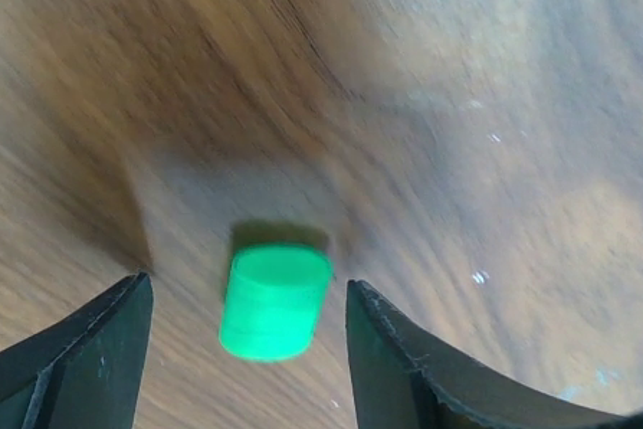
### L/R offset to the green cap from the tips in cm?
0.7 right

